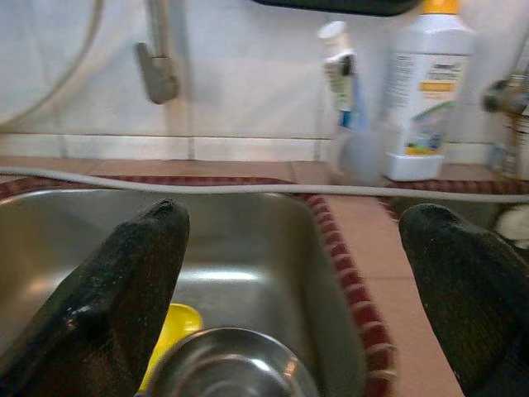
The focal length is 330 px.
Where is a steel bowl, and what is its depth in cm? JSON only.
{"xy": [227, 367], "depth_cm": 34.8}
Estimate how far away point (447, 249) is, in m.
0.077
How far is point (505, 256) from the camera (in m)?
0.066
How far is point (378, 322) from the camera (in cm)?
22.9
